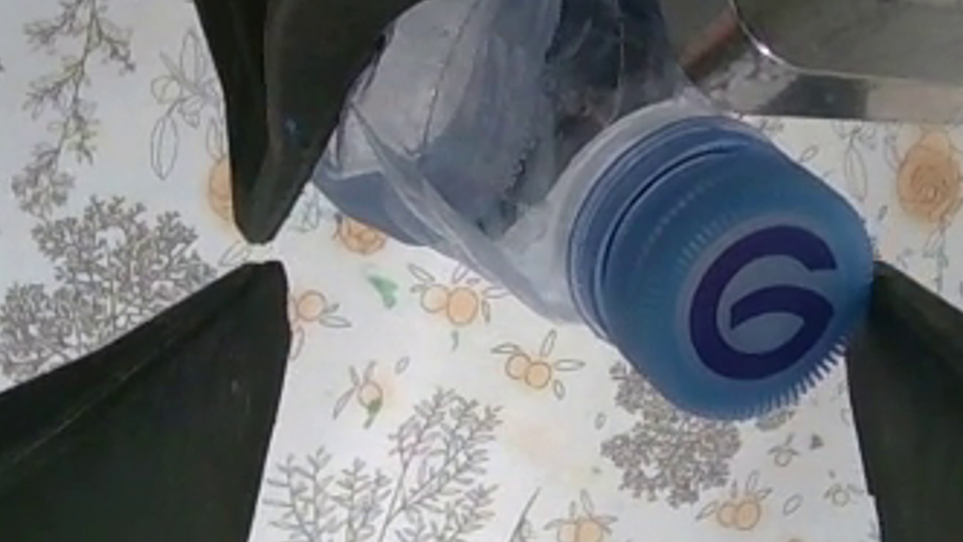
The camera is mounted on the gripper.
<question>If the camera were level and pointing due north, would the blue cap located at (723, 268) be toward the west or east?</question>
<answer>East.</answer>
<question>From the camera's viewpoint, on which side of the blue cap located at (723, 268) is the bottle located at (529, 137) located: right or left?</question>
<answer>Left.</answer>
<question>A caption banner slides in from one edge of the photo. From which edge, bottom or top, must it come to cover the bottle located at (529, 137) before the blue cap located at (723, 268)?</question>
<answer>Top.</answer>
<question>If you slide a card upward over the picture from the bottom, which of the blue cap located at (723, 268) or the bottle located at (529, 137) disappears sooner?</question>
<answer>The blue cap.</answer>
